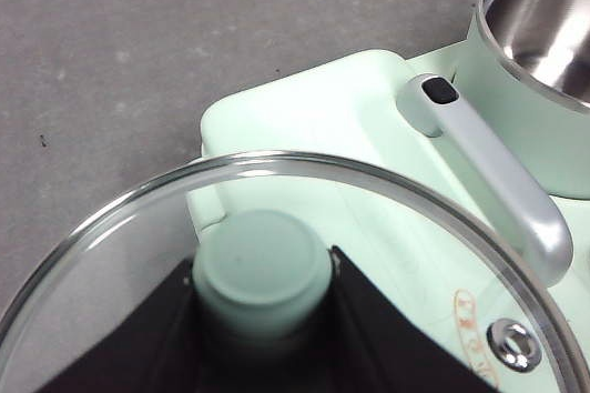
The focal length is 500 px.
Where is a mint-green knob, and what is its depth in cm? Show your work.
Pixel: (263, 264)
Edges: (193, 275), (331, 275)
Span in the image = 331 - 193 = 138 px
Physical span ≈ 2.8 cm
Distance = focal length × physical span / span in the image = 500 × 2.8 / 138 = 10.1 cm
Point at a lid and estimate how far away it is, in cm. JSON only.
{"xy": [453, 278], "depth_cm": 15.3}
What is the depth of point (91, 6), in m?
0.581
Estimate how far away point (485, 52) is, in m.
0.318
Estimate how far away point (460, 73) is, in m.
0.361
